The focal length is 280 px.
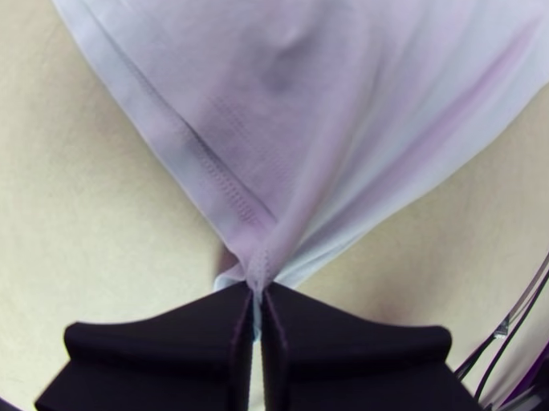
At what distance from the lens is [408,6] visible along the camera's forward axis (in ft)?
0.359

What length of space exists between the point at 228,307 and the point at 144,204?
6.3 cm

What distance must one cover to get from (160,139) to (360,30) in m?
0.104

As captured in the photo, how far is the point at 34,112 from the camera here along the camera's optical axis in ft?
0.281

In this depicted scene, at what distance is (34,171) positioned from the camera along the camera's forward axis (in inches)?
3.60

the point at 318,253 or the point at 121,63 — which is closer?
the point at 121,63

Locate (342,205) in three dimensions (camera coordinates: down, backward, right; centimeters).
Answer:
(0.0, -12.4, 3.1)

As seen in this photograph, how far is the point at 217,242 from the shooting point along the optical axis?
11.8 cm

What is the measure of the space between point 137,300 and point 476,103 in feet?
0.721

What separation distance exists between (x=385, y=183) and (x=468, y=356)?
0.755 feet

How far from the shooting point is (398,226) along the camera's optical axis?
137 millimetres

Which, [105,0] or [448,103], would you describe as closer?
[105,0]

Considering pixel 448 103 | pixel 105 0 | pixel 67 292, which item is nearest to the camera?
pixel 105 0

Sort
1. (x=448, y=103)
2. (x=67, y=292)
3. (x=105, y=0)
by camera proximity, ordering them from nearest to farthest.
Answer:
(x=105, y=0) < (x=67, y=292) < (x=448, y=103)

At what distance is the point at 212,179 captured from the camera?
112 mm

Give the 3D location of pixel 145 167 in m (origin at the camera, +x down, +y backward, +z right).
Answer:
(-0.016, -0.104, -0.052)

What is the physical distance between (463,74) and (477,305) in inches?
7.15

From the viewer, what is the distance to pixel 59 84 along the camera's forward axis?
8.7 cm

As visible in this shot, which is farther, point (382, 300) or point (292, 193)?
point (382, 300)

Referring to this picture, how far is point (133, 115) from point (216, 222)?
0.057 m

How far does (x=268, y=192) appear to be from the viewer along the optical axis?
118 mm

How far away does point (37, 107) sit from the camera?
86 mm

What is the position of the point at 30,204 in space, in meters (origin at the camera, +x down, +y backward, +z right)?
(-0.001, -0.093, -0.115)
